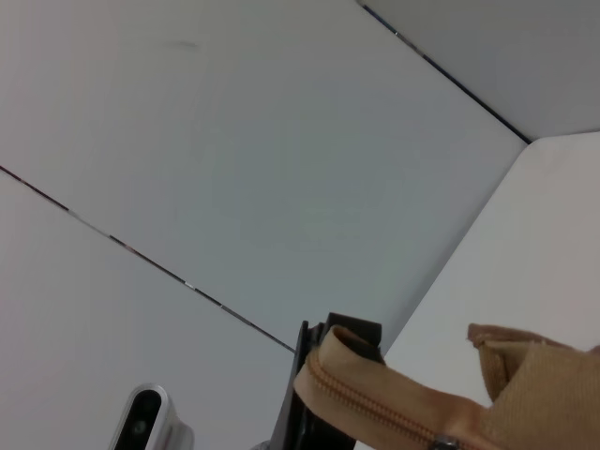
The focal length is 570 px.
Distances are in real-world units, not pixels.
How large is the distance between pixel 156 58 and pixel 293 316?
0.358 m

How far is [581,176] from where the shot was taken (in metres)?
0.603

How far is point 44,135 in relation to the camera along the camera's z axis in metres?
0.654

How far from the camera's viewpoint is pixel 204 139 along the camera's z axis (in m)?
0.689

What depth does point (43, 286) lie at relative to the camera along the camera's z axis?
2.202 ft

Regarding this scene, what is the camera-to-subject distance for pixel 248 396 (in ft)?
2.411

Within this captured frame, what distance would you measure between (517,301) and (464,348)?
0.076 metres

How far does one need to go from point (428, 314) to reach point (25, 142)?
0.516 metres

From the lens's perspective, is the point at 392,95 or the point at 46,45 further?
the point at 392,95

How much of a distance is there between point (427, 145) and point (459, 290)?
0.194 metres

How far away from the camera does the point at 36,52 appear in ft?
2.107

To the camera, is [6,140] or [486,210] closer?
[6,140]

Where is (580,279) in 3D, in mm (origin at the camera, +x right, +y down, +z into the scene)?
(246, 48, 513)

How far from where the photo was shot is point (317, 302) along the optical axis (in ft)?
2.429

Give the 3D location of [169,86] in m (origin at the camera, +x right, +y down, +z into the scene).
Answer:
(-0.162, -0.165, 0.674)

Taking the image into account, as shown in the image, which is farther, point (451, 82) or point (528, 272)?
point (451, 82)

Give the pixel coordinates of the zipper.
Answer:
(375, 406)

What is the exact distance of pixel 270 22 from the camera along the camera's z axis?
2.256 feet
